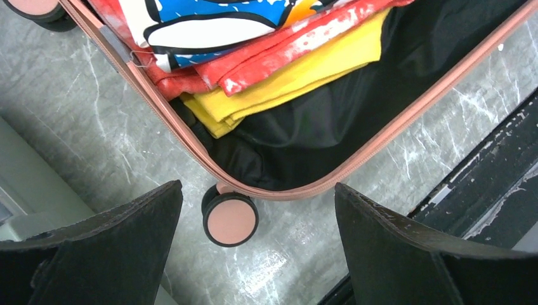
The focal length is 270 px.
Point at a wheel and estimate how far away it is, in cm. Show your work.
Pixel: (228, 208)
Edge pixels: (202, 210), (256, 228)
Span in the image = sqrt((256 - 202)^2 + (228 - 210)^2) = 57 px
Physical span: about 5.6 cm
Depth = focal length * physical span / span in the image = 270 * 5.6 / 57 = 26.5 cm
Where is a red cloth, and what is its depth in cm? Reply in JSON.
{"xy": [238, 70], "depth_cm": 22.1}
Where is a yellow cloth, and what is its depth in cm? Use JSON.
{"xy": [352, 50], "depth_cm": 27.3}
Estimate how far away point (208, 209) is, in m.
0.26
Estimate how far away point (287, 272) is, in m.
0.32
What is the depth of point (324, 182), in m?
0.21
